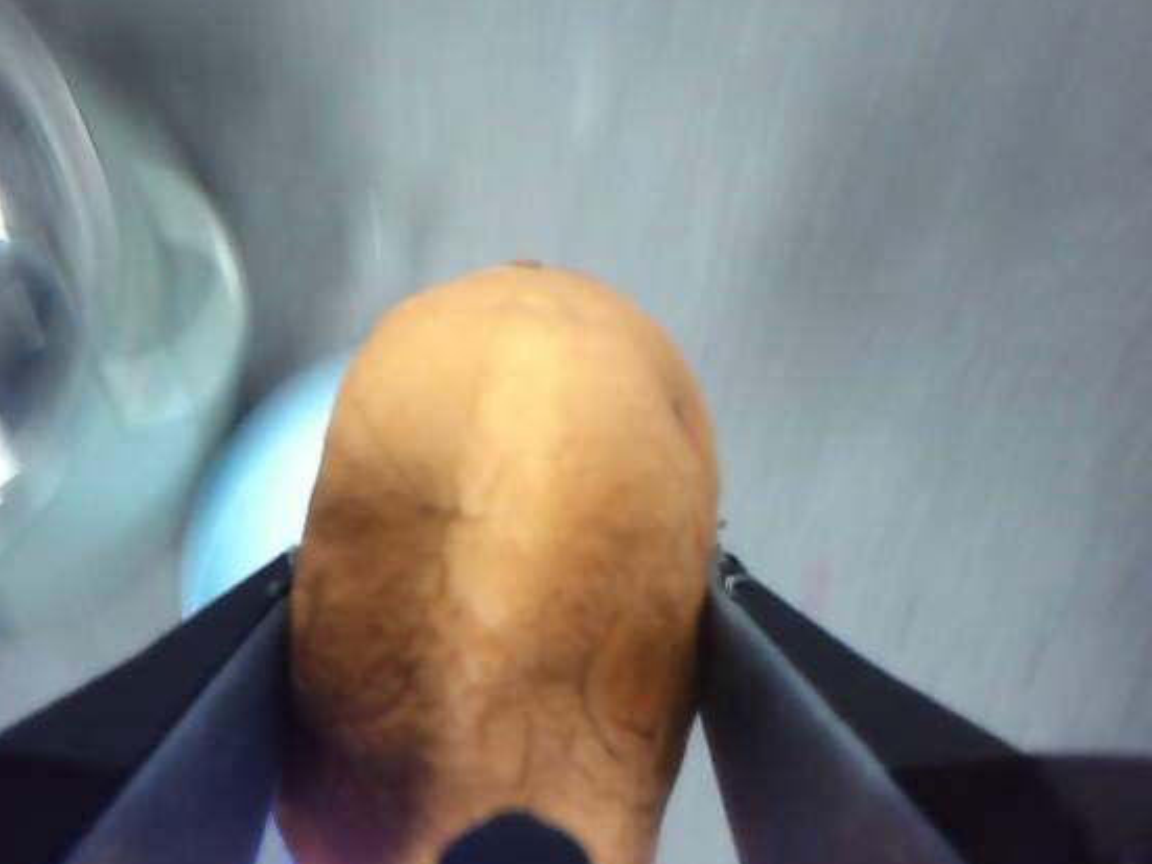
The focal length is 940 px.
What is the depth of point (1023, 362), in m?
0.399
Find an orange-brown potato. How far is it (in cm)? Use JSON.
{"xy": [498, 593], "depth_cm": 9.8}
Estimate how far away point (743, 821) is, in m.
0.115
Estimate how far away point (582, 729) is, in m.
0.100
